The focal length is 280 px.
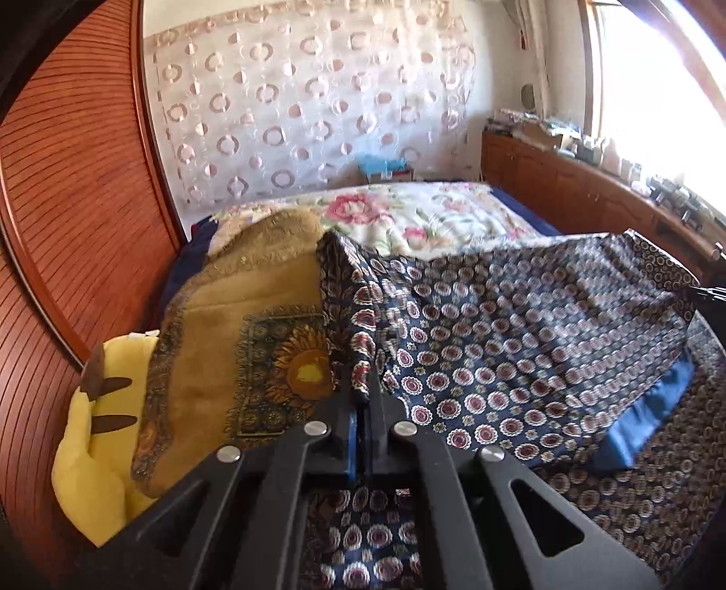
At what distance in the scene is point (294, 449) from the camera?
6.7 centimetres

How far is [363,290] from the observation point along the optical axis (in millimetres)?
163

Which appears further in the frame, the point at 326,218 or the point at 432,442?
the point at 326,218

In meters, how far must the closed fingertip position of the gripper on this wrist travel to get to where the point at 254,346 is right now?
0.078

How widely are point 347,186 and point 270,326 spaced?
1924 millimetres

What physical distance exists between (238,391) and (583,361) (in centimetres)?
26.3

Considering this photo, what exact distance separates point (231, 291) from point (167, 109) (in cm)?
201.0

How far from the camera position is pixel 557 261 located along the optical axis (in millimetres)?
271

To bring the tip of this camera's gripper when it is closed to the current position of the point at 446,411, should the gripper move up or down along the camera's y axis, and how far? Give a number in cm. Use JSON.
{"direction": "down", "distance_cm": 3.4}

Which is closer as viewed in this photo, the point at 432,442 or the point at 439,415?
the point at 432,442

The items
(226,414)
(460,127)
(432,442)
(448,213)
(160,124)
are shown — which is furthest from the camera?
(460,127)

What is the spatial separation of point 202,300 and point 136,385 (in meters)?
0.241

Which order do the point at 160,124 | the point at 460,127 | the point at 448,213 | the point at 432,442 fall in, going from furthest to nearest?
the point at 460,127 > the point at 160,124 > the point at 448,213 > the point at 432,442

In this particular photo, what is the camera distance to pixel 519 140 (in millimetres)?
1451

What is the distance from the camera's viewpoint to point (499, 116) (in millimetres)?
1565

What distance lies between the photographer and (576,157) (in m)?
1.162

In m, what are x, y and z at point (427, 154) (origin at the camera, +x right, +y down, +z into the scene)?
(0.496, -1.089, 1.829)

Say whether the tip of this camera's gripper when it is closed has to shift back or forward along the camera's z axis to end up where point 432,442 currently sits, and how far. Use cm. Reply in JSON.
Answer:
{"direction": "back", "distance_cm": 6.1}

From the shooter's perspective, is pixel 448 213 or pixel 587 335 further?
pixel 448 213

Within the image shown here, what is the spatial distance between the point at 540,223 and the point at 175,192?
7.422 feet

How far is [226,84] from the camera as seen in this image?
1.229m

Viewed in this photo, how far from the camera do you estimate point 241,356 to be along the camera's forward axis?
0.164m

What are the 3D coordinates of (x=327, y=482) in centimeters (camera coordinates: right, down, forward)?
(-0.9, 4.8, 6.3)

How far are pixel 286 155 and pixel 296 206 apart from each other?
815 millimetres

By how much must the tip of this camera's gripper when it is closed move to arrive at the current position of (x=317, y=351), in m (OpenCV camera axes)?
(-0.025, -0.005, 0.032)

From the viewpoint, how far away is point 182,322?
0.634 ft

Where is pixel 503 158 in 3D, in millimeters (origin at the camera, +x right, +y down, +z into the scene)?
(1061, -1057, 1676)
